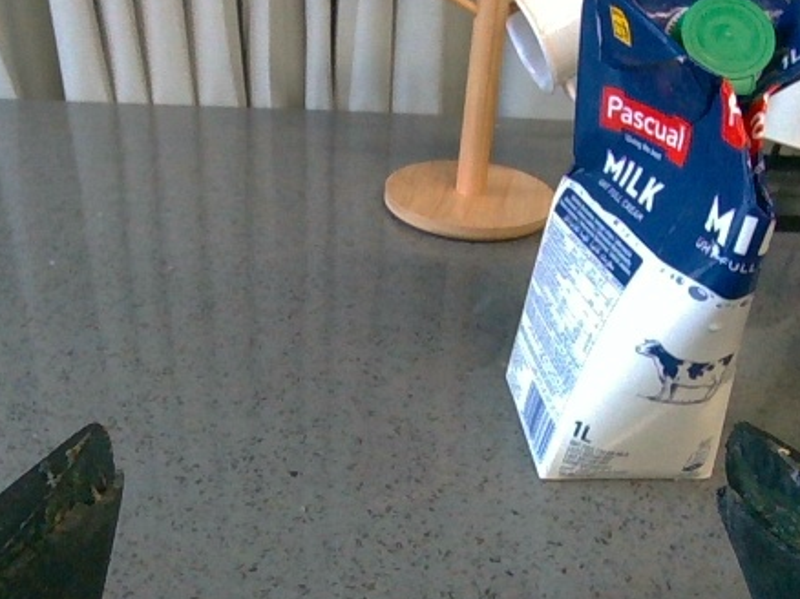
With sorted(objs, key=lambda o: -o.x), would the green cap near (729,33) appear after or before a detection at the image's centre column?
before
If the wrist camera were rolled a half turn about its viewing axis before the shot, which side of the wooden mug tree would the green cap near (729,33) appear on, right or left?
left
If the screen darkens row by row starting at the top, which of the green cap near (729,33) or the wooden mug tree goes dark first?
the green cap
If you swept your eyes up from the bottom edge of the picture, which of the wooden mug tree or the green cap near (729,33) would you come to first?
the wooden mug tree
